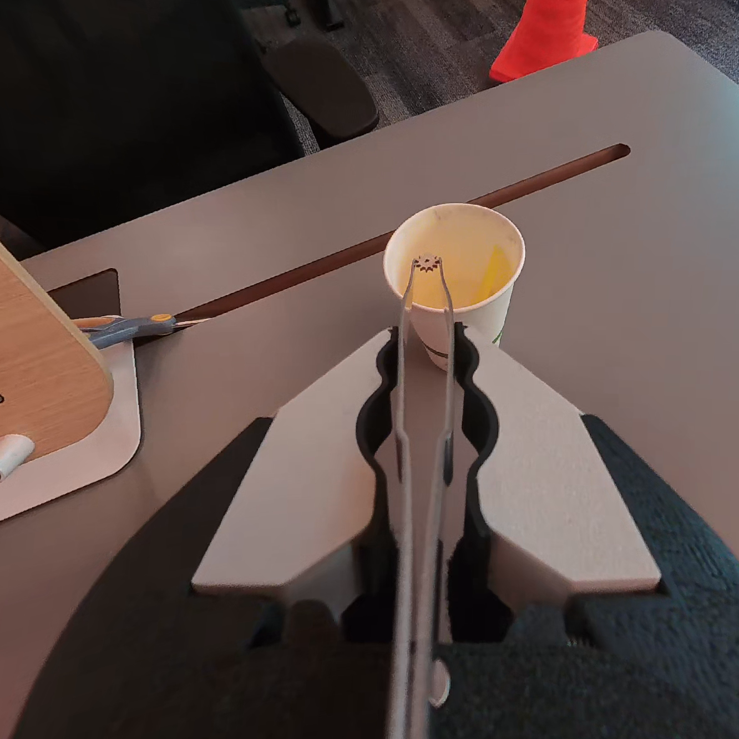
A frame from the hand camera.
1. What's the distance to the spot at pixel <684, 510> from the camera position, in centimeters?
Around 6.7 cm
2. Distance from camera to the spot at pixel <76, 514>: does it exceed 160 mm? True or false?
True
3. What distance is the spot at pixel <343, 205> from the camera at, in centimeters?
Around 48.2 cm
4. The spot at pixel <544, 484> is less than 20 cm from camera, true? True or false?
True
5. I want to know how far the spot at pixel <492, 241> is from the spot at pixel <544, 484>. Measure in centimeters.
Around 25.0 cm
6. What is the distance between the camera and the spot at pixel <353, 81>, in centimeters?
Around 56.5 cm
